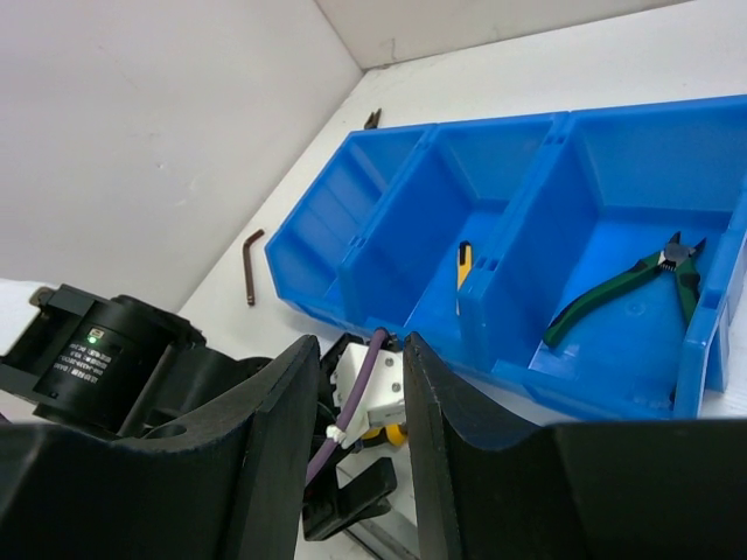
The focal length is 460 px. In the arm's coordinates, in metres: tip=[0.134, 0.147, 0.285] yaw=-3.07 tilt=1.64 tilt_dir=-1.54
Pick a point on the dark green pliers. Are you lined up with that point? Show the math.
Dark green pliers: at (675, 259)
Where the gripper would land if lowered straight down: (577, 544)
Error right in the image ≈ 0.141 m
Error up in the image ≈ 0.183 m
Image right, in the arm's axes = (cos(yaw), sin(yaw)) = (cos(-3.07), sin(-3.07)) = (-0.997, -0.072)
Image up, in the arm's axes = (-sin(yaw), cos(yaw)) = (0.072, -0.997)
Move = error right × image right + error up × image up = 0.141 × (-0.997, -0.072) + 0.183 × (0.072, -0.997) = (-0.127, -0.193) m
New position = tip + move = (0.134, 0.147) + (-0.127, -0.193) = (0.007, -0.046) m
Distance to move = √((-0.127)² + (-0.193)²) = 0.231 m
Lined up (within 0.02 m)? 0.231 ≥ 0.02, so no
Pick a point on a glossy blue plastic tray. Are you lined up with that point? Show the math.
Glossy blue plastic tray: at (562, 198)
Where the gripper would land if lowered straight down: (577, 544)
Error right in the image ≈ 0.081 m (measured in the arm's xy plane; from this camera angle, the point appears left of the landing spot)
Error up in the image ≈ 0.239 m
Image right, in the arm's axes = (cos(yaw), sin(yaw)) = (cos(-3.07), sin(-3.07)) = (-0.997, -0.072)
Image up, in the arm's axes = (-sin(yaw), cos(yaw)) = (0.072, -0.997)
Move = error right × image right + error up × image up = 0.081 × (-0.997, -0.072) + 0.239 × (0.072, -0.997) = (-0.064, -0.244) m
New position = tip + move = (0.134, 0.147) + (-0.064, -0.244) = (0.070, -0.097) m
Distance to move = √((-0.064)² + (-0.244)²) = 0.252 m
Lined up (within 0.02 m)? 0.252 ≥ 0.02, so no
